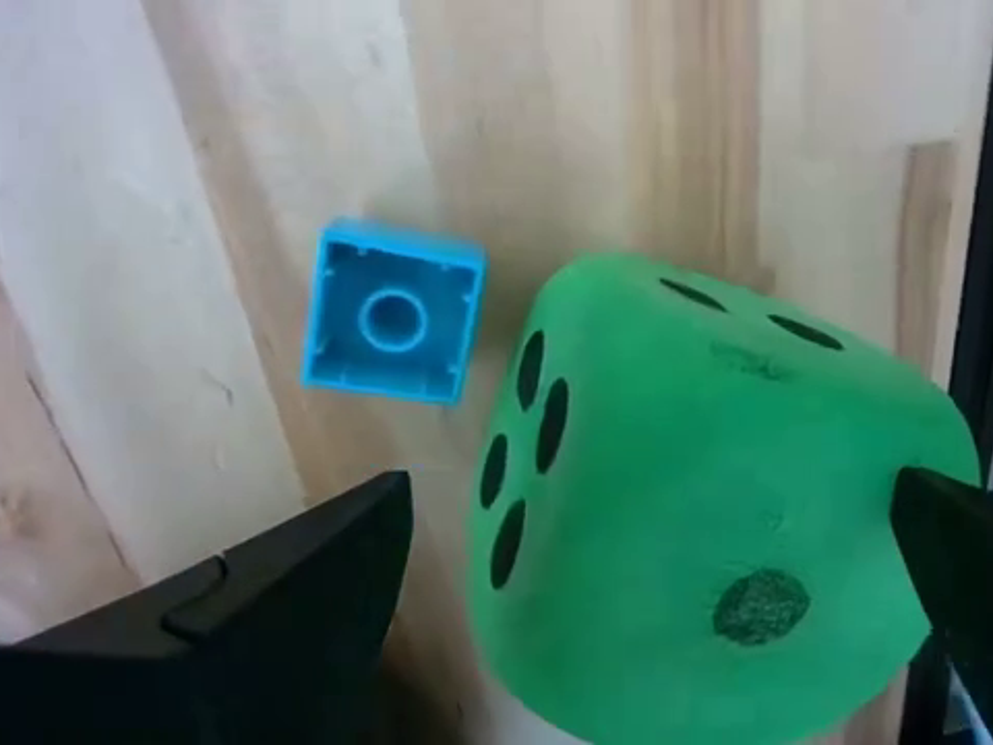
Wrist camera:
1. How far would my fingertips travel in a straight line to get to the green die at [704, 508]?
around 0.4 inches
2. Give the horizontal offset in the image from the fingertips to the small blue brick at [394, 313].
left: 2.0 inches
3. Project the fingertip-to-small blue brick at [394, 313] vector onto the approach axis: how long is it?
around 1.3 inches
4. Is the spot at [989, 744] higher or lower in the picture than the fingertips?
lower
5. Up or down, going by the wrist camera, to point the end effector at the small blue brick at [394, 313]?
up
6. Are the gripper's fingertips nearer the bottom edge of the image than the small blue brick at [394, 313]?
yes
